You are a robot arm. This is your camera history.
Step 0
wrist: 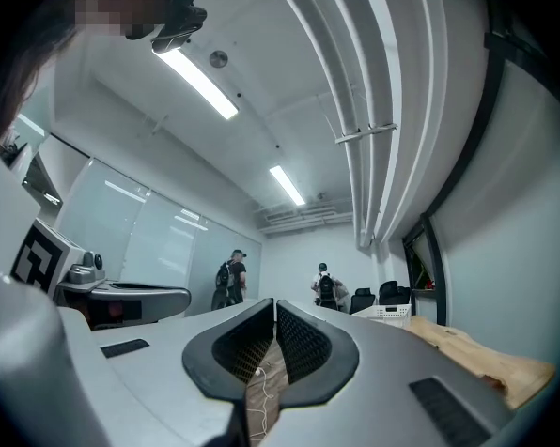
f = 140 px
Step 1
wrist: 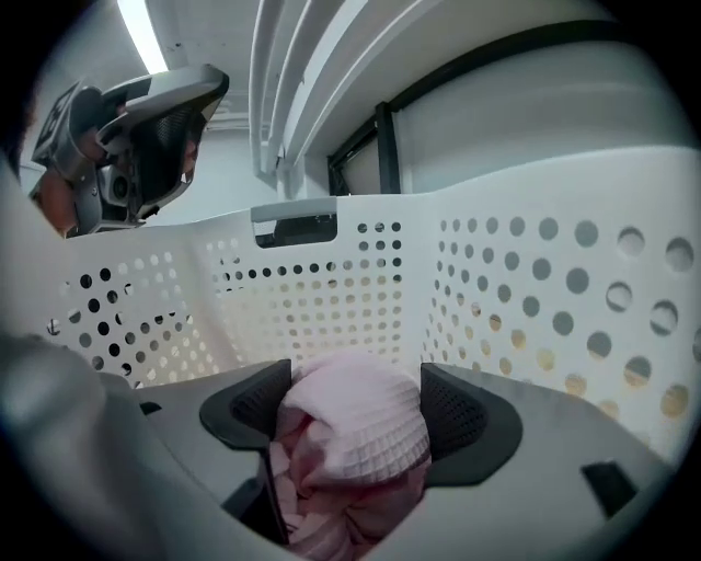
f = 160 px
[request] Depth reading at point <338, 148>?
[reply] 1.34 m
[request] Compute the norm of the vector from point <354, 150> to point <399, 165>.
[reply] 0.55 m
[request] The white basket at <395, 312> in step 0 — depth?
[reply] 0.63 m
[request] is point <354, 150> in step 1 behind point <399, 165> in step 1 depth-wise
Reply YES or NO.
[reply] YES
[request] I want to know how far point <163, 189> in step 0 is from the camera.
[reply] 2.08 m
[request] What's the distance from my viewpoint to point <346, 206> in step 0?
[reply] 3.45 m
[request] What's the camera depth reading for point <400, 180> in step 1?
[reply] 0.91 m
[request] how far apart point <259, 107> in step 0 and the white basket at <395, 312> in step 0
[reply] 2.65 m
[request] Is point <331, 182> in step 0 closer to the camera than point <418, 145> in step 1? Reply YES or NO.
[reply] NO
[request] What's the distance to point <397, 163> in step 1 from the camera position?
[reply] 0.87 m
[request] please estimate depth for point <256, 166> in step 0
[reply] 2.89 m
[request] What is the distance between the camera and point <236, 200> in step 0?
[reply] 3.66 m
